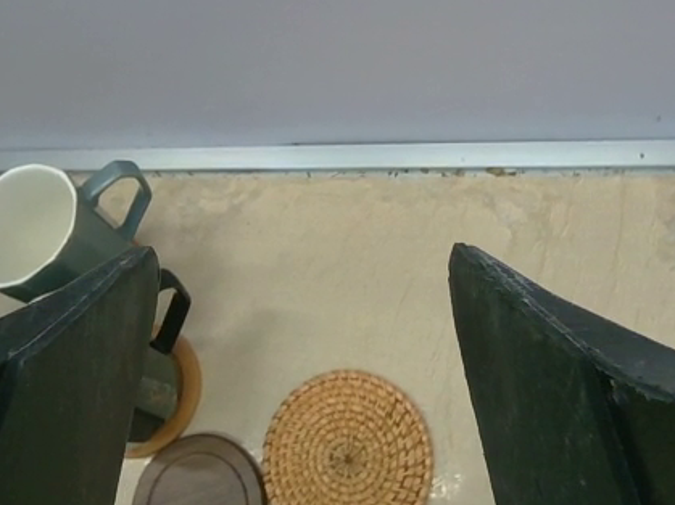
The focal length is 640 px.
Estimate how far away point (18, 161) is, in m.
0.585
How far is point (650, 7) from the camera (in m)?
0.350
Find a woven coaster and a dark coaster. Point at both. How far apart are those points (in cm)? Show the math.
Woven coaster: pixel (348, 451), depth: about 39.5 cm
Dark coaster: pixel (198, 504), depth: about 40.0 cm
Difference across the image: about 10.2 cm
Depth difference = 40.0 - 39.5 = 0.5 cm
Straight-line distance = sqrt(difference across the image^2 + depth difference^2) = sqrt(10.2^2 + 0.5^2) = 10.2 cm
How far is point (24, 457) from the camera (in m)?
0.081
